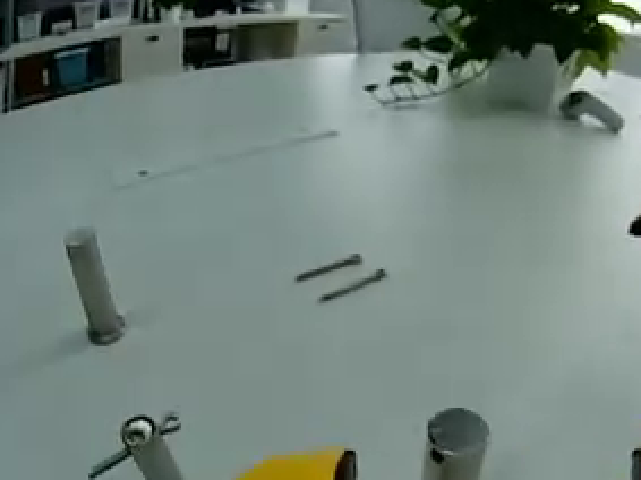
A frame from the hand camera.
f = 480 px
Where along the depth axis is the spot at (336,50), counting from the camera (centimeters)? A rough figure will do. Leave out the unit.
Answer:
322
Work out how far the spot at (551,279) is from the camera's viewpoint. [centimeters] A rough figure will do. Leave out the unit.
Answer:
32
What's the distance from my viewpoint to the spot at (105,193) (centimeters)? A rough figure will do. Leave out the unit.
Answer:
46
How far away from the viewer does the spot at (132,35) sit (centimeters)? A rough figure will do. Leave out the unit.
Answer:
243
